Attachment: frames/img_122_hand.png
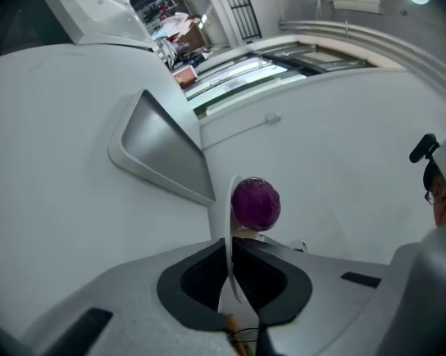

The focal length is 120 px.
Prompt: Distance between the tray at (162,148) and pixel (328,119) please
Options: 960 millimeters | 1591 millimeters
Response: 960 millimeters

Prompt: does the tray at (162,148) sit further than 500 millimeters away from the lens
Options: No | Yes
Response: No

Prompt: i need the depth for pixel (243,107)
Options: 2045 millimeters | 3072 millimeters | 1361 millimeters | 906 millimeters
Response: 906 millimeters

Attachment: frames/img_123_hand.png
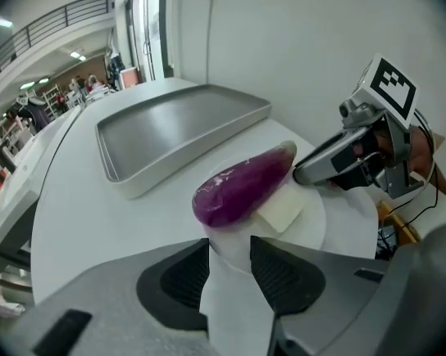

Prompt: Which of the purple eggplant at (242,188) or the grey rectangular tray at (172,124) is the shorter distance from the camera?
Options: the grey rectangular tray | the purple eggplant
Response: the purple eggplant

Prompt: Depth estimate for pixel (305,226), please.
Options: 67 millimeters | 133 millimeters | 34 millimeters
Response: 133 millimeters

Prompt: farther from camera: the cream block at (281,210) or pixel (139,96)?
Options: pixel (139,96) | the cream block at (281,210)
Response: pixel (139,96)

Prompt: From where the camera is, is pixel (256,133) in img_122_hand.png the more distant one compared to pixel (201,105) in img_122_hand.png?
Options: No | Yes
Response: No

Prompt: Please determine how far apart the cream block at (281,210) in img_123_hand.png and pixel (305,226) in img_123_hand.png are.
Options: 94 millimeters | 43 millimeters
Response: 43 millimeters

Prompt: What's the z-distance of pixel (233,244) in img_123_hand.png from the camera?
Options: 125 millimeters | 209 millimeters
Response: 125 millimeters

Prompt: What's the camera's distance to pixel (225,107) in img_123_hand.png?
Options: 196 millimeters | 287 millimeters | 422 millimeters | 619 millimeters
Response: 287 millimeters

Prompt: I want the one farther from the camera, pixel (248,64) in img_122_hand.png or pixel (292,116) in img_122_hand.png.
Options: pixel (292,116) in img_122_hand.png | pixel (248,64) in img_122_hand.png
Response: pixel (248,64) in img_122_hand.png

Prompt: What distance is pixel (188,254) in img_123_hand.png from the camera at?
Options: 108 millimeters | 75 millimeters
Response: 75 millimeters

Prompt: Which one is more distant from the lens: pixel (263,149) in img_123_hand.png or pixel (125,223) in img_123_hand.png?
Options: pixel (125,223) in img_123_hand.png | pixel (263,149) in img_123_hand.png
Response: pixel (263,149) in img_123_hand.png

